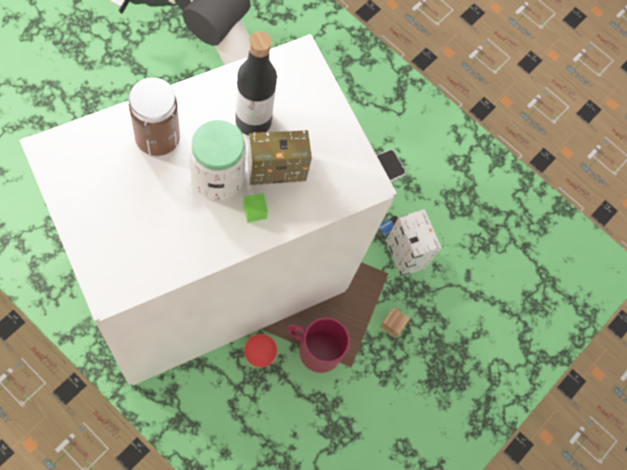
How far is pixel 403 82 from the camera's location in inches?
81.22

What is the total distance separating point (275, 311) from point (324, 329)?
0.14 metres

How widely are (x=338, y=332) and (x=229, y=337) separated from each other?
0.22 metres

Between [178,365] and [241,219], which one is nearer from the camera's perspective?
[241,219]

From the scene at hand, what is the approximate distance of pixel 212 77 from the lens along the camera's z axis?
1.40m

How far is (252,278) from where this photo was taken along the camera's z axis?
56.05 inches

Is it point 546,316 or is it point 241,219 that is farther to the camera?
point 546,316

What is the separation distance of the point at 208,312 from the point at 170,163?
29.3cm

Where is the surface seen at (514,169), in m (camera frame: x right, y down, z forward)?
(0.466, -0.153, 2.016)

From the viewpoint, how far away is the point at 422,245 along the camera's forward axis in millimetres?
1768

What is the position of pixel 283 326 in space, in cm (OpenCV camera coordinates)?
(-6.4, 19.4, 183.0)

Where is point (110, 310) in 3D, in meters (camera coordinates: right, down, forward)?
(-0.295, 0.109, 1.258)

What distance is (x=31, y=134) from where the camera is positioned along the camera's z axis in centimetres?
191.7

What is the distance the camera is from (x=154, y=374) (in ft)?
5.75

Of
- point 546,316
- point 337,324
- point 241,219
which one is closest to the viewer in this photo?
point 241,219

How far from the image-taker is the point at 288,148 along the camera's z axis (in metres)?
1.28

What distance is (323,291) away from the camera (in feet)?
5.80

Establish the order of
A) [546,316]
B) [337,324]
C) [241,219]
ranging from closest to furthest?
[241,219], [337,324], [546,316]

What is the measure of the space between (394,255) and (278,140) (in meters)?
0.68

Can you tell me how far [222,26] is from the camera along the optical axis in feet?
5.17

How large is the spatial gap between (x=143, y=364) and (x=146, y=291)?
0.39 meters

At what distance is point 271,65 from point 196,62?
0.84 m
